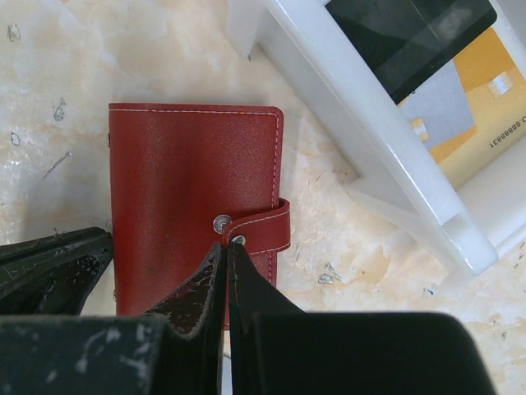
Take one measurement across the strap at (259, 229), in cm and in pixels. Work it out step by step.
Actual size ≈ 1.9 cm
Edges: (252, 215), (270, 252)
Size in pixels = √((270 - 252)² + (252 - 215)²) = 41 px
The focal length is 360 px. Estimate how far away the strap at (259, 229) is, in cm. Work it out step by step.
Depth = focal length · actual size / size in pixels = 360 · 1.9 / 41 = 16.7 cm
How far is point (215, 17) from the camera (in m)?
0.162
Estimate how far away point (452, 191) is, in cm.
10.0
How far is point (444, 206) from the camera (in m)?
0.101
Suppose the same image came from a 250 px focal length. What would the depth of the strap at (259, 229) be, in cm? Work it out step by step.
Depth = focal length · actual size / size in pixels = 250 · 1.9 / 41 = 11.6 cm
